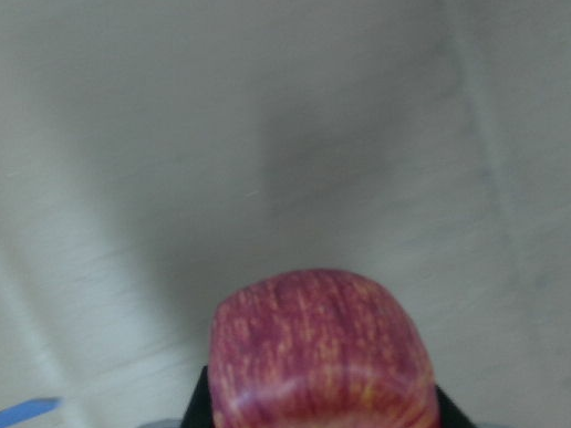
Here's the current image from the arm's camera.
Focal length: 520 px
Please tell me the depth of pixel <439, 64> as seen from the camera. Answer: 0.252 metres
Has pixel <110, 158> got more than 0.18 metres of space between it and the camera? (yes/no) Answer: Yes
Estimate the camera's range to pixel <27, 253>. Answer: 0.269 metres
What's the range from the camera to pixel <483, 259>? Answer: 0.273 metres
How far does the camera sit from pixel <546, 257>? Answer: 0.273 metres
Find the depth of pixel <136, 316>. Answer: 0.277 metres
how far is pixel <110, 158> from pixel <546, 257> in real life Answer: 0.230 metres
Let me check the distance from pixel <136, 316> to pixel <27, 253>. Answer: 0.066 metres
